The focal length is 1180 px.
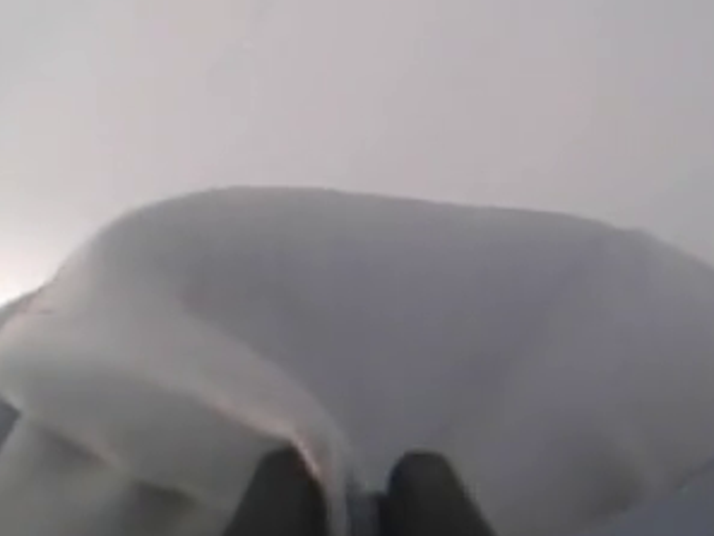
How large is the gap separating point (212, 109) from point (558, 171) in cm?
18.1

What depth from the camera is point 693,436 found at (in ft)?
0.791

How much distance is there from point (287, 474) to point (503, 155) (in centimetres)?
24.4

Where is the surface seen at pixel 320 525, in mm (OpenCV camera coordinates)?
(-3, 22, 100)

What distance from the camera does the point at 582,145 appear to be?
1.063ft

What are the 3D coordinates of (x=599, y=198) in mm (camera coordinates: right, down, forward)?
(64, -18, 313)

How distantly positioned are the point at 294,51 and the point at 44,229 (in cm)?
15.8

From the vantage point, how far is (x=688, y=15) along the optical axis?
0.315 metres

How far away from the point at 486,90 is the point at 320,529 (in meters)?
0.273

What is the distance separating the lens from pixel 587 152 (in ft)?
1.055

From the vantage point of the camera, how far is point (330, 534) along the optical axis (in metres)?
0.099

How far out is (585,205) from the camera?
12.41 inches

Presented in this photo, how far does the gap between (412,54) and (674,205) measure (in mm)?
125

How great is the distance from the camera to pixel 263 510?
103 millimetres

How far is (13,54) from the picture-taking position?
62.2 cm

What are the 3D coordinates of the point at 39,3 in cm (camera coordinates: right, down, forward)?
(-16.8, -14.0, 62.5)

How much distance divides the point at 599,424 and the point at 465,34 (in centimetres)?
17.1

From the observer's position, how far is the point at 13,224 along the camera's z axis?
1.796 ft
